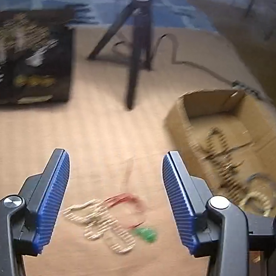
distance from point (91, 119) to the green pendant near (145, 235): 188 mm
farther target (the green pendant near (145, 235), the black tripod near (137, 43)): The black tripod
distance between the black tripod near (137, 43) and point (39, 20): 149 mm
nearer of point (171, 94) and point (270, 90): Point (171, 94)
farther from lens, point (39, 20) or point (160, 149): Point (160, 149)
